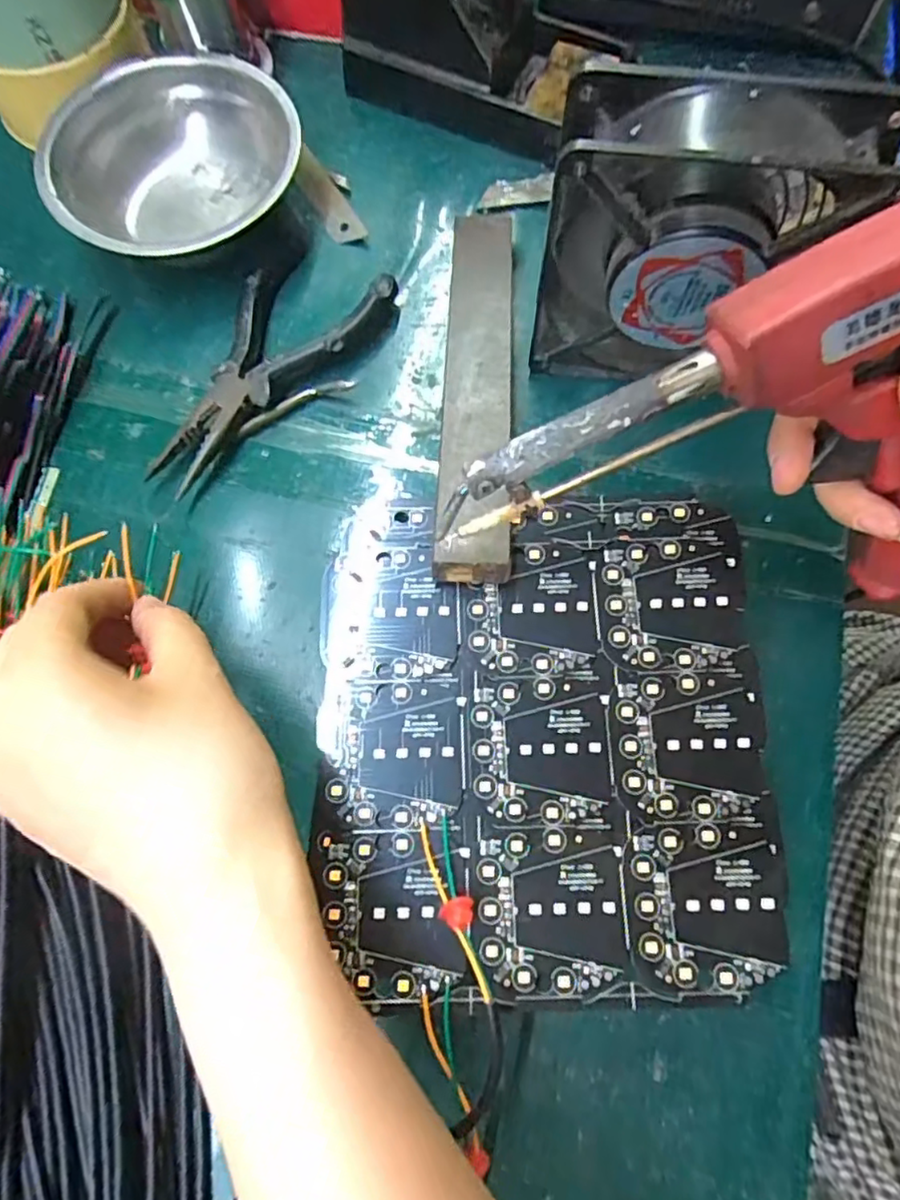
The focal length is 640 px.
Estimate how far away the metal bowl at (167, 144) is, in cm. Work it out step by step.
Edge pixels: (35, 156), (300, 156)
True size ≈ 13.8 cm
Size in pixels = 300 − 35 = 265 px
Depth = focal length × true size ÷ size in pixels = 640 × 13.8 ÷ 265 = 33.3 cm
